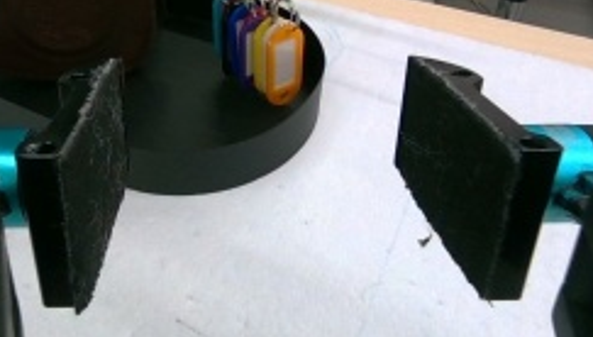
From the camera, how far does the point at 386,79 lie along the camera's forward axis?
33.2 cm

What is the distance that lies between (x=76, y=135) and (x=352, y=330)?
162mm

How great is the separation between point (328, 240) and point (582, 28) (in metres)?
1.67

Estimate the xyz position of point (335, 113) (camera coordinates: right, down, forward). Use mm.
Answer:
(21, -31, 306)

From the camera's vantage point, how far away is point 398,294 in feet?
0.75

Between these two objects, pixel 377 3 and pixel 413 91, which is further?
pixel 377 3

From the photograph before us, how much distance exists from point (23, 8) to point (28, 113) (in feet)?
0.19

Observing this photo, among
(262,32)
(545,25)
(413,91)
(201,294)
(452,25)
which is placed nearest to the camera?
(413,91)

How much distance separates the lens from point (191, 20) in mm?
357

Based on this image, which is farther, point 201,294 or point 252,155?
point 252,155

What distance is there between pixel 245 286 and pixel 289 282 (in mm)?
18

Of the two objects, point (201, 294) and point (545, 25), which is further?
point (545, 25)

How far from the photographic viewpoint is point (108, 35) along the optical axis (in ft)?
0.93

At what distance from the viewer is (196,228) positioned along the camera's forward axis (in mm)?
242

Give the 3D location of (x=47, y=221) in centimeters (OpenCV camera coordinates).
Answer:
(-3.6, 0.8, 7.3)

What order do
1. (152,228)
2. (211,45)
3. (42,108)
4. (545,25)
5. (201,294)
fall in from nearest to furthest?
(201,294)
(152,228)
(42,108)
(211,45)
(545,25)

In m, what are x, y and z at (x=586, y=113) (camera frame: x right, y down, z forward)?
(0.161, -0.032, 0.320)

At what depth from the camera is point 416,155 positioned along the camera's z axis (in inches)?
4.43

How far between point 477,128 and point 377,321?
0.14m

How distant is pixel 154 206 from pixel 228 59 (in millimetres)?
95

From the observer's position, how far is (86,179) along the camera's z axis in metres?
0.08

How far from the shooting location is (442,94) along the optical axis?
99mm

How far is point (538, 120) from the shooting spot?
0.31 m
